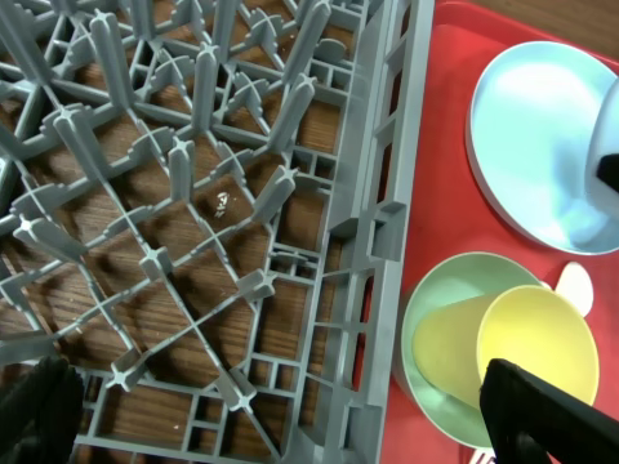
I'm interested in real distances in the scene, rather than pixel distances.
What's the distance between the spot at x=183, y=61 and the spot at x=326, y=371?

Just about 21.5cm.

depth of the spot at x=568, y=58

Around 37.5cm.

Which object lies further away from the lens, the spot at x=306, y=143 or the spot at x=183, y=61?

That would be the spot at x=306, y=143.

